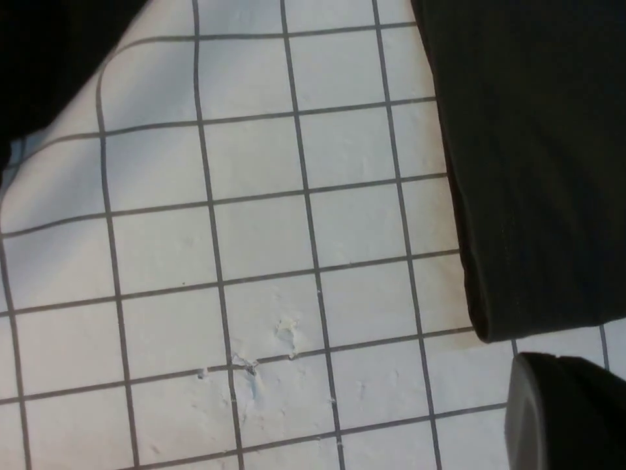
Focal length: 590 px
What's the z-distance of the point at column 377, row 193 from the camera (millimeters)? ~298 mm
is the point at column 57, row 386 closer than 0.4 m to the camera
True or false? true
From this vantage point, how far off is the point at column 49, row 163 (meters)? ~0.268 m
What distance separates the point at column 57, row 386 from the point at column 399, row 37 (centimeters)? ~23.8 cm
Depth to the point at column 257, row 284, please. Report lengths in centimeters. ~29.0 cm
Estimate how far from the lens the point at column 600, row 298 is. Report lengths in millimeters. ~284 mm
